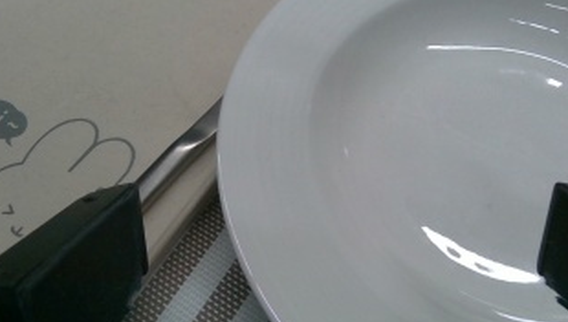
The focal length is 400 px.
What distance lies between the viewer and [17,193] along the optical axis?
16.9 cm

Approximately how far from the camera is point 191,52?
20.0cm

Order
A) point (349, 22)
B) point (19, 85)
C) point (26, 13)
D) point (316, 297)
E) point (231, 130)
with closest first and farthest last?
point (316, 297) → point (231, 130) → point (349, 22) → point (19, 85) → point (26, 13)

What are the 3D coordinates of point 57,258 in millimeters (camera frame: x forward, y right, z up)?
(62, -34, -15)

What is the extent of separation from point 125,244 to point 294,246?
2.09 inches

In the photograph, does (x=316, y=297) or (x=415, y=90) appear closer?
(x=316, y=297)

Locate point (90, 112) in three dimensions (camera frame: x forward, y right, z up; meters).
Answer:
(0.187, -0.088, 0.022)

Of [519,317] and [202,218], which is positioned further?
[202,218]

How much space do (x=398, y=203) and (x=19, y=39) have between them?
0.209 metres

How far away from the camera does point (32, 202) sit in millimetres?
166

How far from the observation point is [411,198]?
0.477 feet

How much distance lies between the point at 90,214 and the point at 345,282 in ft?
0.233

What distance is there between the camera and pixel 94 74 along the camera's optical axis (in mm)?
198

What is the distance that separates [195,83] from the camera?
19.0 cm

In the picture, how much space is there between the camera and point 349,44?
0.526 ft

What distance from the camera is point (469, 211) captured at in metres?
0.141

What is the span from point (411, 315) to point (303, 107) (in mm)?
78
